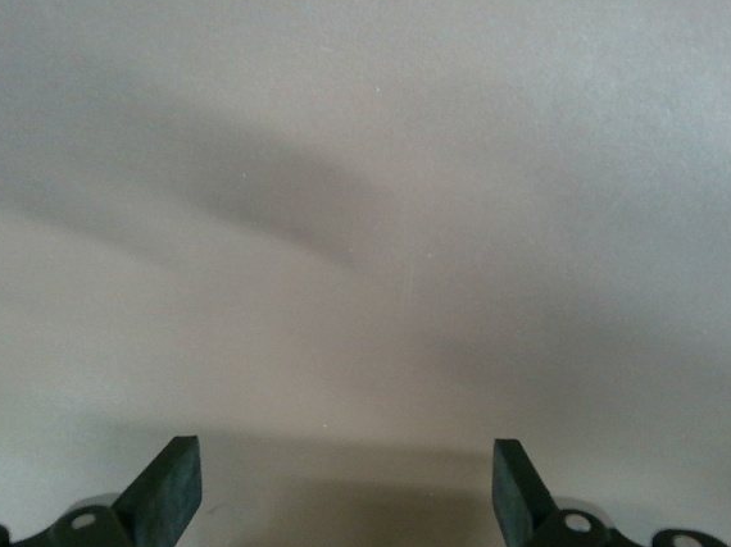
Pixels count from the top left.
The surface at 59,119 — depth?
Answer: roughly 22.9 cm
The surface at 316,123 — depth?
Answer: roughly 22.5 cm
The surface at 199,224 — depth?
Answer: roughly 25.1 cm
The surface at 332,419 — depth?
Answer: roughly 31.4 cm
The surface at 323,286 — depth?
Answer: roughly 26.6 cm
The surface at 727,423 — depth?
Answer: roughly 30.3 cm
